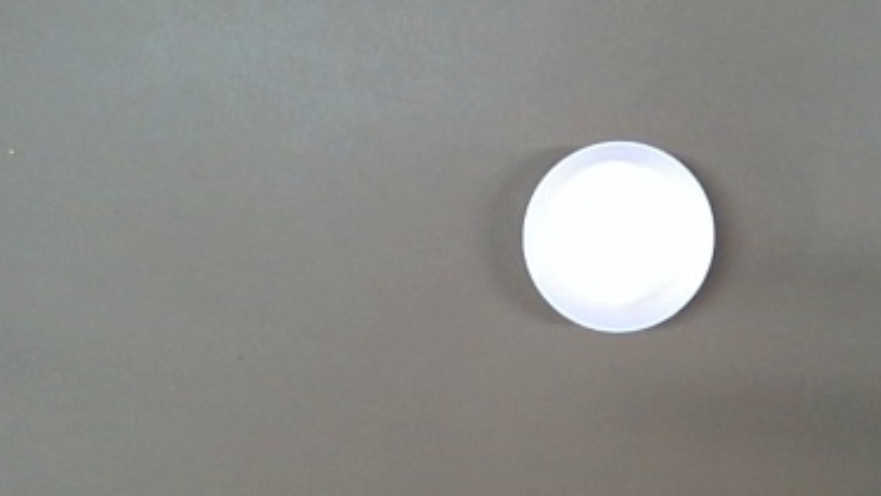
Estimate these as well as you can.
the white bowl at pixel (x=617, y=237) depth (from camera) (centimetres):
61.2
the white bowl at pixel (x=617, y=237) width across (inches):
4.9
